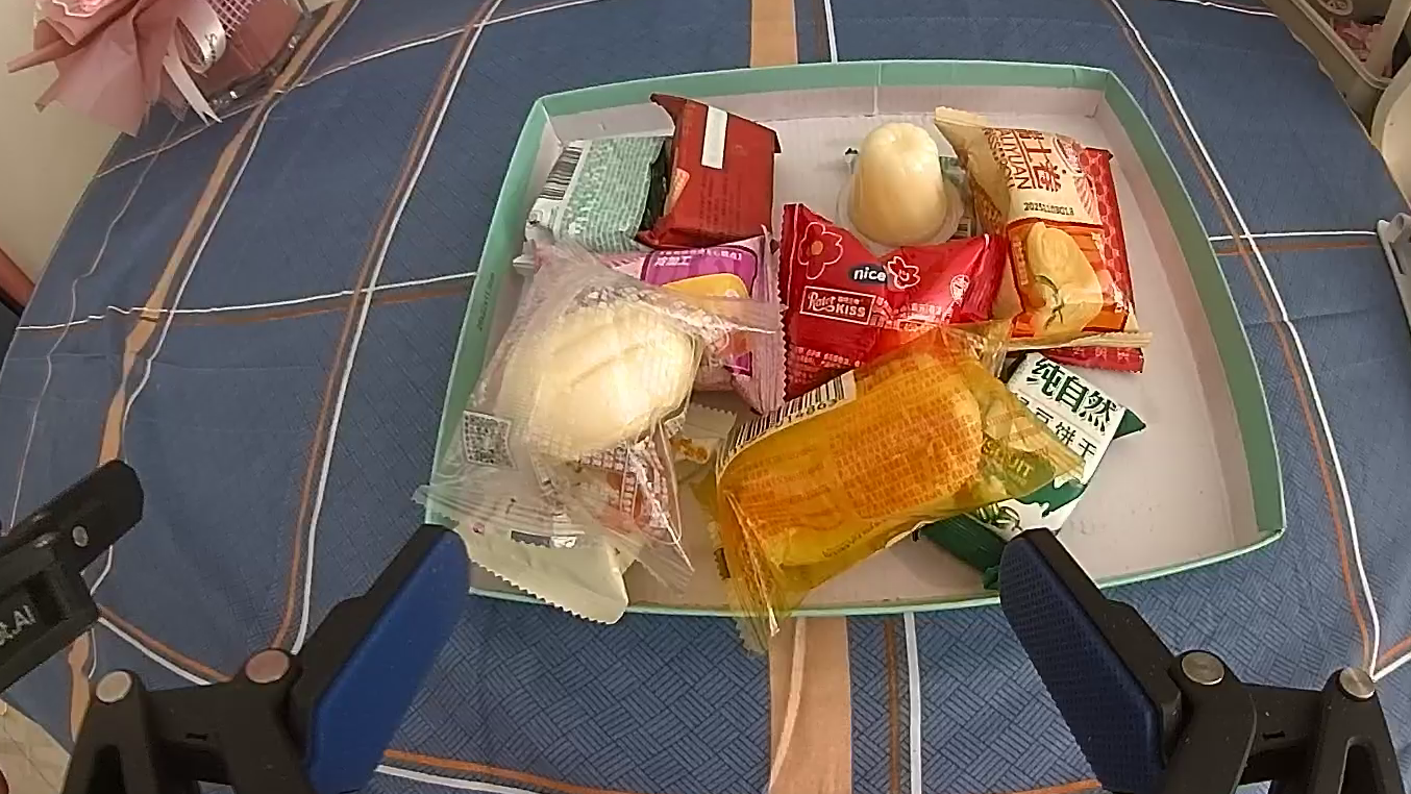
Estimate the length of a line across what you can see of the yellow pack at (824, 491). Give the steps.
Actual size ≈ 8.5 cm
Endpoints: (721, 543), (1015, 396)
Size in pixels = √((1015 − 721)² + (543 − 396)²) = 329 px
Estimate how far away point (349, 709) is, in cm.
6.0
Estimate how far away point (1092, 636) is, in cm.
7.0
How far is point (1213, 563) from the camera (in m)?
0.169
